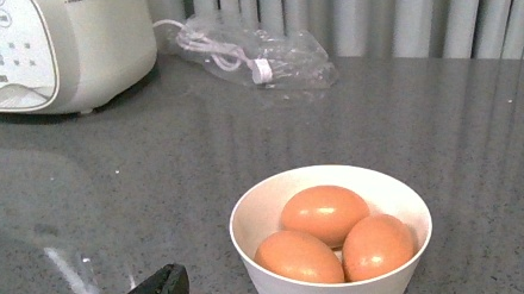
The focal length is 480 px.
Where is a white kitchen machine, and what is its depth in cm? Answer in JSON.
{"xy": [54, 30], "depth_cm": 44.1}
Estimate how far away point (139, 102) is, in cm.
55.3
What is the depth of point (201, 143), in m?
0.466
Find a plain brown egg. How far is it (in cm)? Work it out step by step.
Position in the image: (298, 256)
Endpoints: (261, 243), (342, 270)
Size in the image = sqrt((342 - 261)^2 + (270 - 243)^2) = 85 px
Real size ≈ 4.9 cm
Depth = focal length * real size / size in the image = 480 * 4.9 / 85 = 27.7 cm
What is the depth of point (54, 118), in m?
0.513
